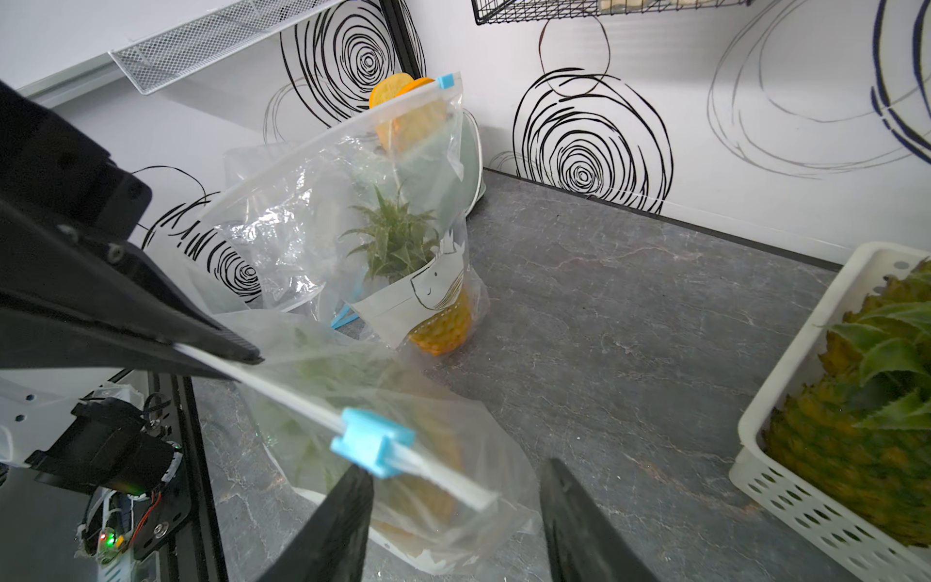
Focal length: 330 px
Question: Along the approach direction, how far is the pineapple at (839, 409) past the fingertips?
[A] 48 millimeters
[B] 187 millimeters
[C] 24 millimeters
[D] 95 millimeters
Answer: [D]

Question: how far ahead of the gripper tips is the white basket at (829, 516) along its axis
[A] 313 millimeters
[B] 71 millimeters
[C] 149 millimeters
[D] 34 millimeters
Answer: [B]

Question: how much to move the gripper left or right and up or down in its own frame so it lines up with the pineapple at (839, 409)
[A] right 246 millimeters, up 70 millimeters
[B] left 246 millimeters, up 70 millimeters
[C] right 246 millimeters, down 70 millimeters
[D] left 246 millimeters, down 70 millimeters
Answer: [C]

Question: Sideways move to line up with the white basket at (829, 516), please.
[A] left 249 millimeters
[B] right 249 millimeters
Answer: [B]

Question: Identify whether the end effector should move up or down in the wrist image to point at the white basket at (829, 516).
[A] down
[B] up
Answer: [A]

